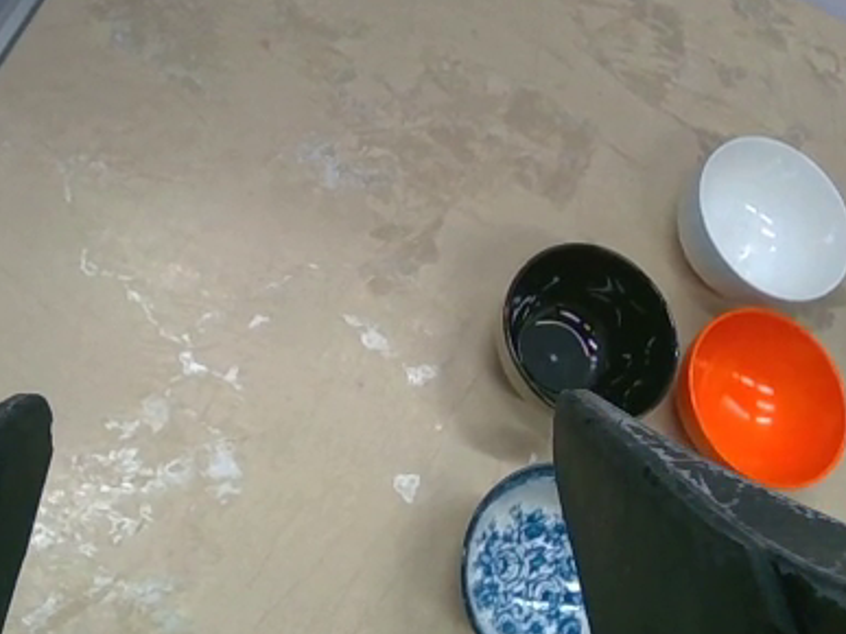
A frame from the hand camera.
**What forward distance along the tool axis separates the fingertips from the black bowl at [586, 320], in cm?**
26.1 cm

**What's the distance between the gripper's fingertips and the blue-and-white bowl at [523, 600], in cm?**
39.4 cm

**Sideways move to line up with the black bowl at [586, 320], please. In cm, please.**
Right: 16.4 cm

